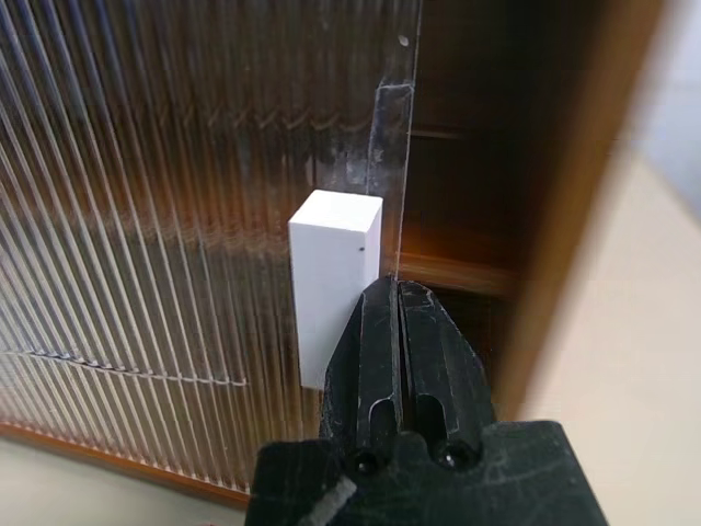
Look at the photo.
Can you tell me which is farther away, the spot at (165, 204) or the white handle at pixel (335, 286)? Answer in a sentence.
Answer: Comparing how far the spot at (165, 204) and the white handle at pixel (335, 286) are from the camera, the farther is the spot at (165, 204).
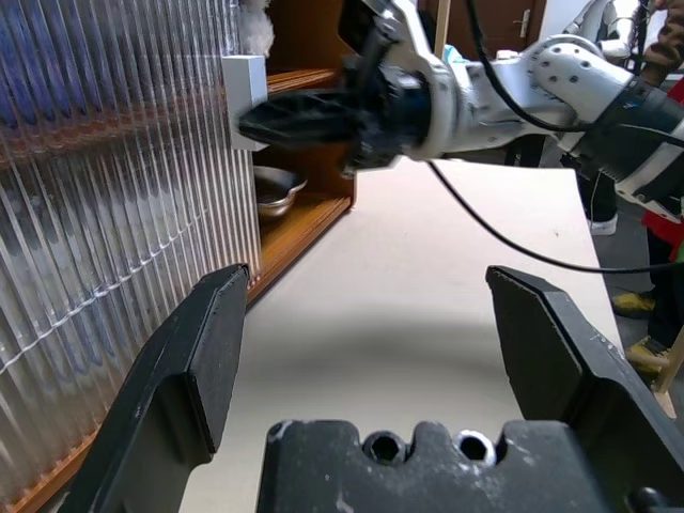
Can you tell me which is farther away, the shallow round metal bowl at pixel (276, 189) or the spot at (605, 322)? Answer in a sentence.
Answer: Comparing how far the shallow round metal bowl at pixel (276, 189) and the spot at (605, 322) are from the camera, the farther is the shallow round metal bowl at pixel (276, 189).
